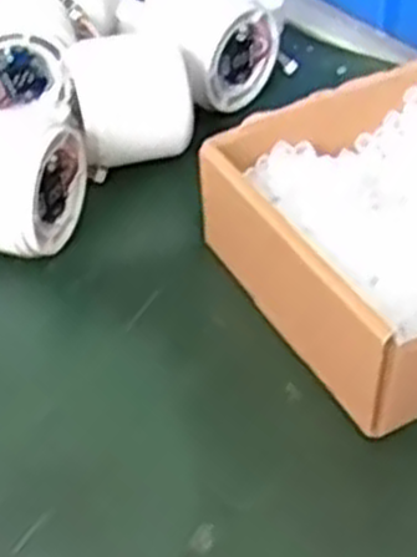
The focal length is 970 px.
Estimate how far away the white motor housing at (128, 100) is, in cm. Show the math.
Endpoints: (117, 34), (143, 162)
Physical size ≈ 6.2 cm
Apparent size = √((143 - 117)² + (162 - 34)²) = 131 px
Distance from the camera = focal length · physical size / apparent size = 970 · 6.2 / 131 = 45.9 cm
